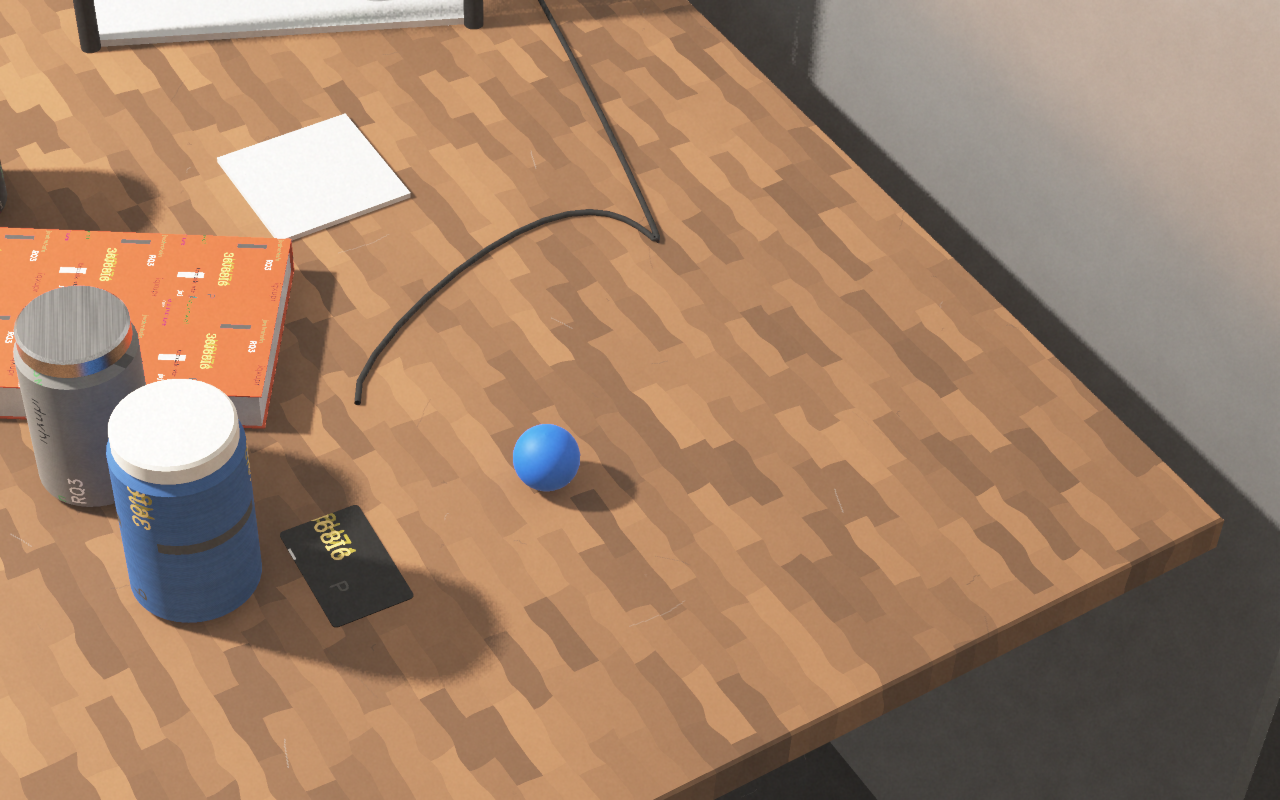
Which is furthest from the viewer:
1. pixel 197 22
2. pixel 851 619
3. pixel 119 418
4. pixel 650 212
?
pixel 197 22

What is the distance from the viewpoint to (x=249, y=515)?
1.437m

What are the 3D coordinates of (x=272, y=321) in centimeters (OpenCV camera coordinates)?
(-24.3, -5.2, 160.9)

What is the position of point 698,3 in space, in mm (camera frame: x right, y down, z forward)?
(51, -343, 2103)

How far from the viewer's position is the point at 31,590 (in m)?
1.481

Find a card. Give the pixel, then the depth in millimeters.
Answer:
[346,566], 1500 millimeters

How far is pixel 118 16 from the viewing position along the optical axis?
73.85 inches

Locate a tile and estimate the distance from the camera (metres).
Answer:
(313,178), 1.751 metres

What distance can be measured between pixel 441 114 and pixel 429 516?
1.317ft

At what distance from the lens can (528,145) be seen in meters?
1.791

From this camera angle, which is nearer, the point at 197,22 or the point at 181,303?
the point at 181,303

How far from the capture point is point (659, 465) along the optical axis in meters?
1.569

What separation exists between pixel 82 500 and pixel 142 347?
4.81 inches

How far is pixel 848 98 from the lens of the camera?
194.3 cm

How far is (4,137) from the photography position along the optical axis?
178.0 cm

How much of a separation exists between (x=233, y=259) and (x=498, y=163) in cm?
22.7

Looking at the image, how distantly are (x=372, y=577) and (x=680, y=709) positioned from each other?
0.212 metres

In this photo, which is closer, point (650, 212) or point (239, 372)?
point (239, 372)

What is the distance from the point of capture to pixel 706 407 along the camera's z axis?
1607 millimetres
